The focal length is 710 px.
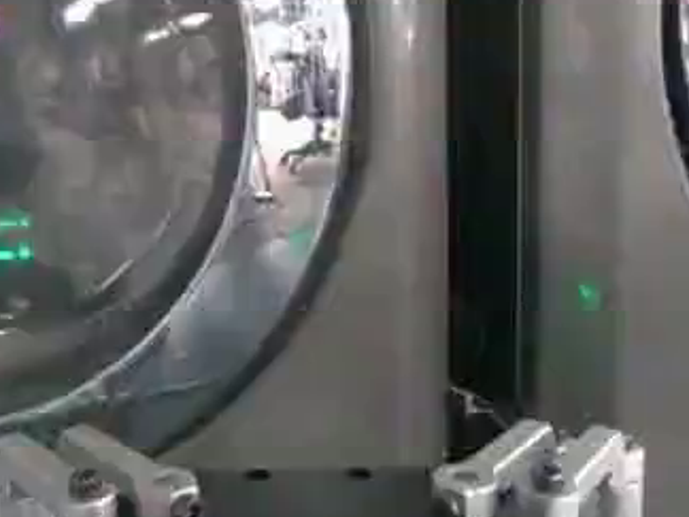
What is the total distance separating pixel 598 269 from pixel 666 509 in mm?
193

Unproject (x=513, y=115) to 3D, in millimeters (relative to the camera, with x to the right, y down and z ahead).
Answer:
(124, -106, 537)

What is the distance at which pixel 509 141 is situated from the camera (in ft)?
1.78

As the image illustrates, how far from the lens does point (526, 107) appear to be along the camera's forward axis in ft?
1.75

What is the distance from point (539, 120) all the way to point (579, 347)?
6.84 inches

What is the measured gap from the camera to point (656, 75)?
0.51 m

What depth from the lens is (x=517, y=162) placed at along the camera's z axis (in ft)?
1.78

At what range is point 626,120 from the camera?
0.52 m

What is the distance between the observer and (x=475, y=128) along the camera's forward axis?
552 mm

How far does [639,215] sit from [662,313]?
0.08 m

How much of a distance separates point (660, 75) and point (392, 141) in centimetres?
18.8

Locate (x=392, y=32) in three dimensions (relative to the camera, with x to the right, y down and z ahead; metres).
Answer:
(0.034, -0.164, 0.517)

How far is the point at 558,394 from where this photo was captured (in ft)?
1.86

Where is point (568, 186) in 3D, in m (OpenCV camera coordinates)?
(0.162, -0.053, 0.535)

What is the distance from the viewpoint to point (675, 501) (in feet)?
1.86

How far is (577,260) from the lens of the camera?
545 mm

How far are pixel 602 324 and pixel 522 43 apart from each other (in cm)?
21.5
